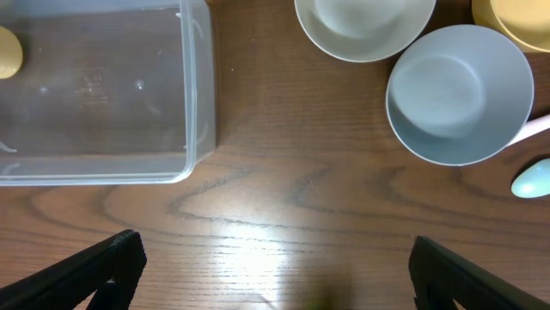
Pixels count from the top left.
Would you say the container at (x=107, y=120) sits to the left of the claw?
yep
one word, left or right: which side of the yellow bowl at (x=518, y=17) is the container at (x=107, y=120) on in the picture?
left
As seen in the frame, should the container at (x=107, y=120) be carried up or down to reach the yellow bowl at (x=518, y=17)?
up
